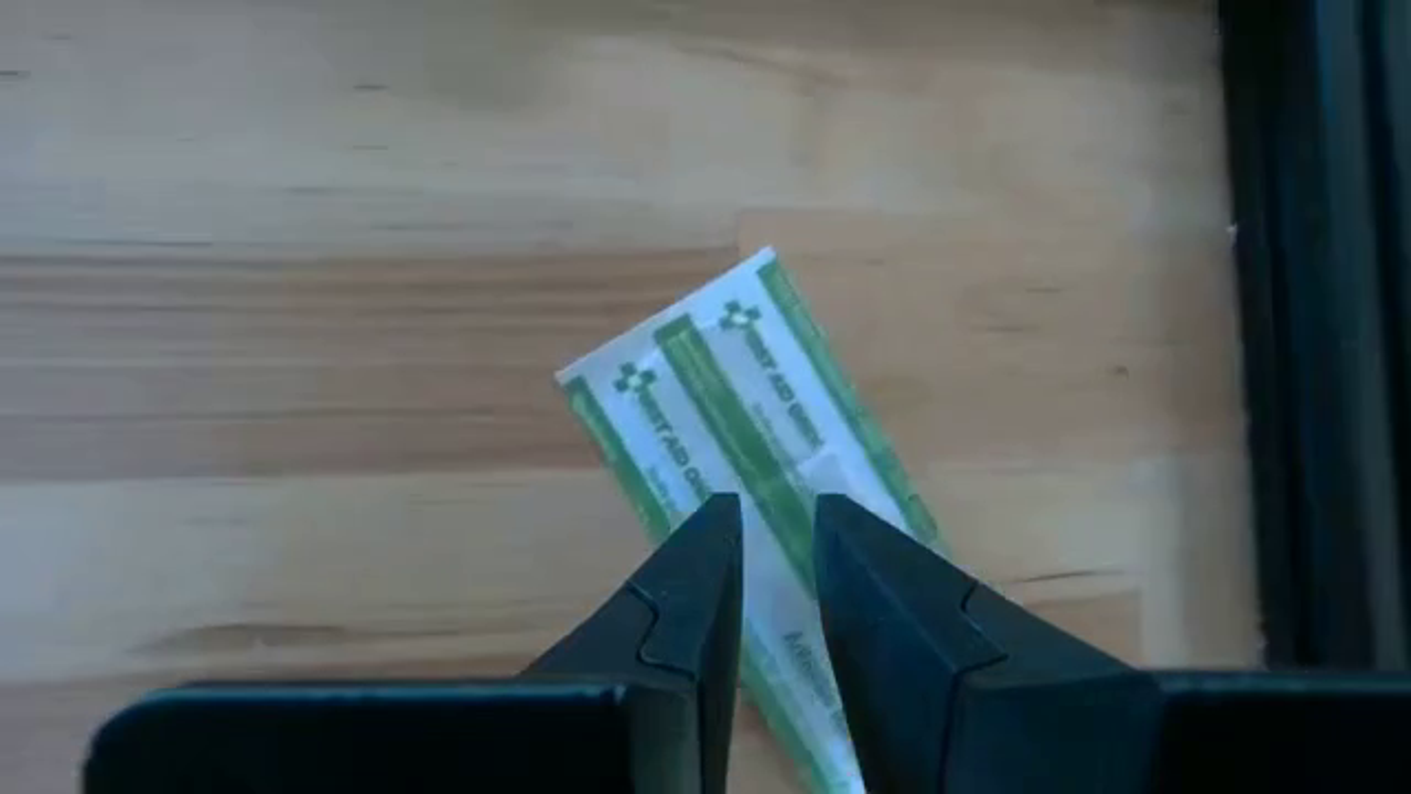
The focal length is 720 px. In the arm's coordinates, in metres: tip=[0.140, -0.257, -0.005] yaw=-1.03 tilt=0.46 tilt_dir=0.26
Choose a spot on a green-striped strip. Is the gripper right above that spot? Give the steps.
Green-striped strip: pixel (728, 420)
Where the gripper would land: (770, 515)
Offset right in the image ~ -0.008 m
Offset up in the image ~ 0.016 m
Image right, in the arm's axes = (cos(yaw), sin(yaw)) = (cos(-1.03), sin(-1.03)) = (0.515, -0.857)
Image up, in the arm's axes = (-sin(yaw), cos(yaw)) = (0.857, 0.515)
Move = offset right * image right + offset up * image up = -0.008 * (0.515, -0.857) + 0.016 * (0.857, 0.515) = (0.010, 0.015) m
New position = tip + move = (0.140, -0.257) + (0.010, 0.015) = (0.150, -0.242) m
Length of the move = sqrt(0.010**2 + 0.015**2) = 0.018 m
Lined up (within 0.02 m)? 0.018 < 0.02, so yes
